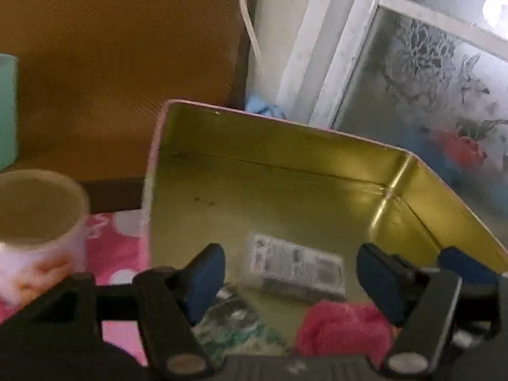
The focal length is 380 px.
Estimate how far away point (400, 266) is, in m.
0.113
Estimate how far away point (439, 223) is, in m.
0.403
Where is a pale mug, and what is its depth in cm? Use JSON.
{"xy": [28, 226], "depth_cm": 18.5}
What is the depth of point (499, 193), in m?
0.430
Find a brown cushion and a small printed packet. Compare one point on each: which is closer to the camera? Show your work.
Brown cushion: at (111, 45), depth ≈ 37.4 cm
Small printed packet: at (298, 267), depth ≈ 28.8 cm
Compare the depths: 28.8 < 37.4
Answer: small printed packet
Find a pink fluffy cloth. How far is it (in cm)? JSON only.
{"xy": [345, 327], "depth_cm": 21.1}
